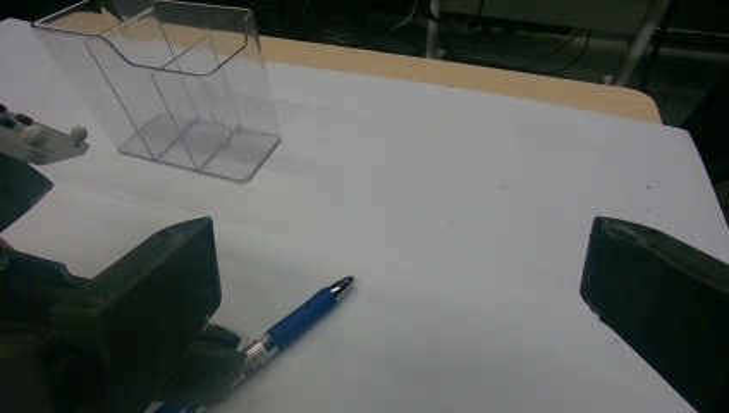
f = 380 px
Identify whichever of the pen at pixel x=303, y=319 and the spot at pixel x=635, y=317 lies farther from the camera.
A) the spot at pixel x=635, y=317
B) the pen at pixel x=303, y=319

B)

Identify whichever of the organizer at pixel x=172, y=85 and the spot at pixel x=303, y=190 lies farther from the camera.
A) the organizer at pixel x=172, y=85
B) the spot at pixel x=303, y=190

B)

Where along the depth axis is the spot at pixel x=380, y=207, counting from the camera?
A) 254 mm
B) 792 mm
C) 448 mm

A)

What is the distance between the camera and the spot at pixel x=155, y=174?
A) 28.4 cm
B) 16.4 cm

A)

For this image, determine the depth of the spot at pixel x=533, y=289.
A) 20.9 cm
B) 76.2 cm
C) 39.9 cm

A)

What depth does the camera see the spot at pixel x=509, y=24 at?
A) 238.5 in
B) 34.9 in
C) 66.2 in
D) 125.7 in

C)

